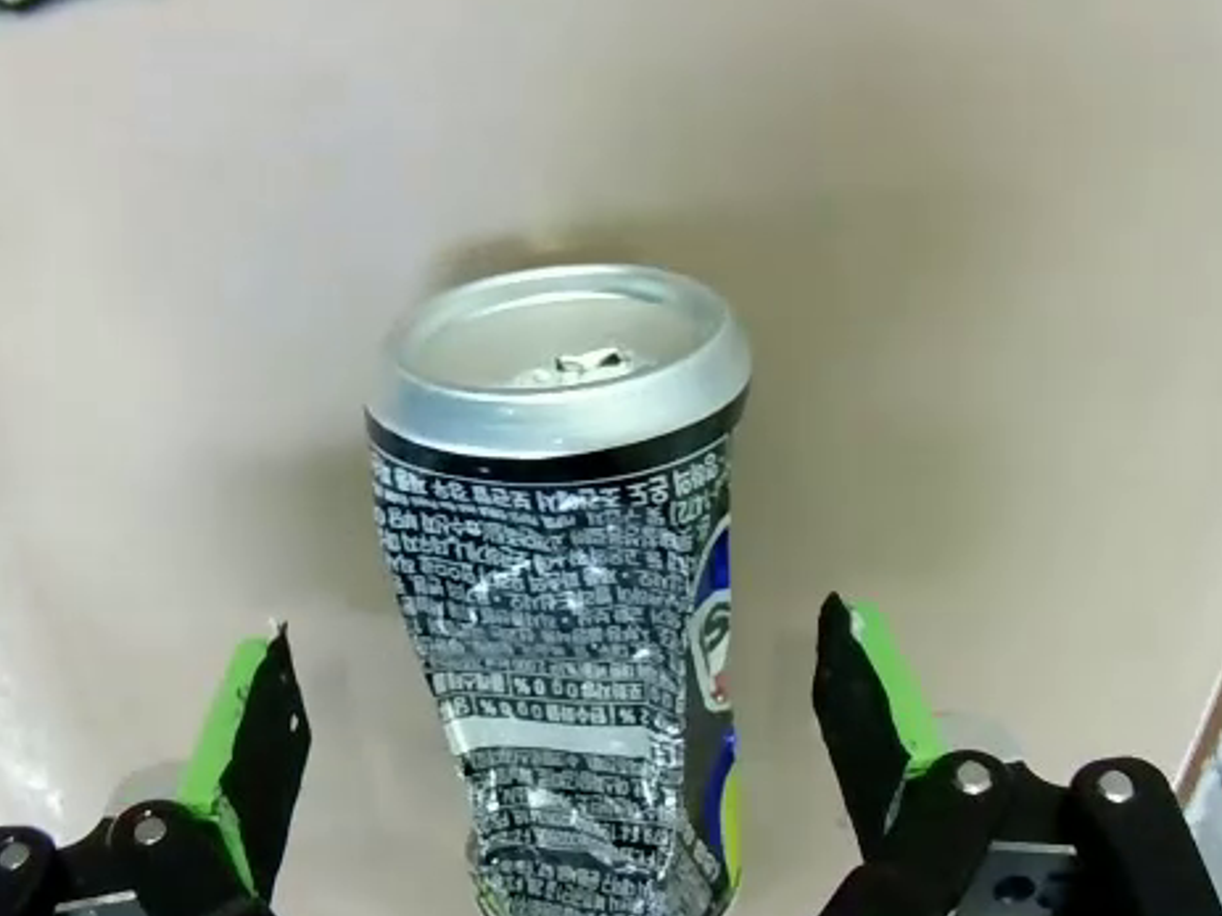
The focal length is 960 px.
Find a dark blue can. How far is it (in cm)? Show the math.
Position in the image: (560, 560)
Edges: (402, 611), (729, 611)
Apparent size = 729 − 402 = 327 px
Actual size ≈ 4.3 cm
Distance from the camera = focal length × actual size / apparent size = 960 × 4.3 / 327 = 12.6 cm
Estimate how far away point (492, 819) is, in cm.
13.8
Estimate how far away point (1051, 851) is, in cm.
8.6
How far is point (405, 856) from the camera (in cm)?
20.9
